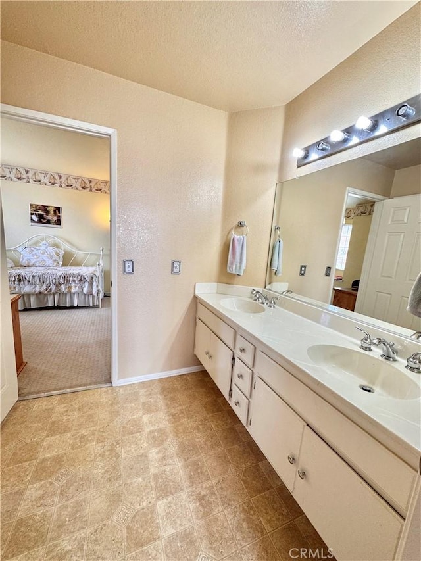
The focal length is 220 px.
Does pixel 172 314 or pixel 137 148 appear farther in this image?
pixel 172 314

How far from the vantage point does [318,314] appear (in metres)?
1.51

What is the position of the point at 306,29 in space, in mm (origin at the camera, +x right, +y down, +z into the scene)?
(508, -1331, 1187)

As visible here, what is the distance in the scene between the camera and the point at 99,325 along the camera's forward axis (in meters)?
3.36

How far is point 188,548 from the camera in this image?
975 millimetres

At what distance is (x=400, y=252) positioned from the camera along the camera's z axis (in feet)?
3.74

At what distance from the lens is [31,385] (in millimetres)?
1930

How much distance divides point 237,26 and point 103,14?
71cm

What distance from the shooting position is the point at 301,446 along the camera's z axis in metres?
0.97

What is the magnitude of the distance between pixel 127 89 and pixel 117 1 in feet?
1.94

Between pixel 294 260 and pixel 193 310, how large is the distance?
3.42 ft

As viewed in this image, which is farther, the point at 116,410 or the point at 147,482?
the point at 116,410

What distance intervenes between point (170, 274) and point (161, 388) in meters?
1.04

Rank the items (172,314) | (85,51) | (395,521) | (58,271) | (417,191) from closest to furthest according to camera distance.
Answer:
(395,521)
(417,191)
(85,51)
(172,314)
(58,271)

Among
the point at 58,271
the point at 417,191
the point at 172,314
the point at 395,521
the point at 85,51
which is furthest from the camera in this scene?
the point at 58,271

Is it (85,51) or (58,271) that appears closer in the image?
(85,51)

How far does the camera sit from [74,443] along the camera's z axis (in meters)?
1.43

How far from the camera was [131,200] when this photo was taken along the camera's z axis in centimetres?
179

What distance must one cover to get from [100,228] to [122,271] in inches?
146

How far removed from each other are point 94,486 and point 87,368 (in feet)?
3.99

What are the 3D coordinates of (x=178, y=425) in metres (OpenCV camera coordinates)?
(-0.23, 1.06, 1.63)

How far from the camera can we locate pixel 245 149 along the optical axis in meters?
1.97

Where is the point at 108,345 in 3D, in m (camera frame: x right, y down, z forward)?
(-1.24, 0.80, 2.73)
